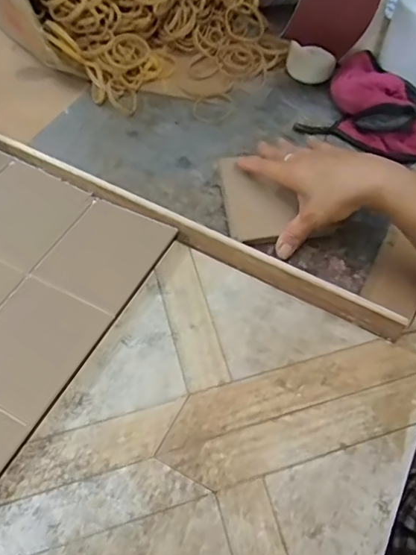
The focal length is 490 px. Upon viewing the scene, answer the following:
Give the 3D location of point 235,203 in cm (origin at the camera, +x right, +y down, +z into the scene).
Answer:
(3.0, -7.7, 50.4)

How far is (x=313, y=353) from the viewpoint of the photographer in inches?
17.18

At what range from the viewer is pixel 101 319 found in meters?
0.44

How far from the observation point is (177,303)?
18.07 inches

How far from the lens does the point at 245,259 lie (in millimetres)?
466

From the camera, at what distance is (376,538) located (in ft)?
1.20

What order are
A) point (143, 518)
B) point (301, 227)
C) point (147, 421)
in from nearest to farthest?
point (143, 518), point (147, 421), point (301, 227)

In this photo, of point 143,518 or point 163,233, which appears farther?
point 163,233

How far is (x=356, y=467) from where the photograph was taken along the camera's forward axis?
38.7cm

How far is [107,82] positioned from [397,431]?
49.2 cm

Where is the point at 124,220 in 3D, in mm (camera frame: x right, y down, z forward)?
(-85, -59, 504)

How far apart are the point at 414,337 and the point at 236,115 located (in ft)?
1.09

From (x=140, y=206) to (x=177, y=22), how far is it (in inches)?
11.07

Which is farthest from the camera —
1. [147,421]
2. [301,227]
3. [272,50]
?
[272,50]

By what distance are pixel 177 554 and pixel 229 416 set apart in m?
0.10

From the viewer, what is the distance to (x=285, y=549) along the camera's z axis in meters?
0.36

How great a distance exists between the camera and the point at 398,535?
16.21 inches

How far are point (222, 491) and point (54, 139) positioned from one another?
16.61 inches

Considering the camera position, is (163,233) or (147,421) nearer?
(147,421)

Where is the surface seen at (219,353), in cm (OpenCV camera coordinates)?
(1.1, 6.7, 43.3)

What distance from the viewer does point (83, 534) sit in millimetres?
367

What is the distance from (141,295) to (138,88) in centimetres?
28.5
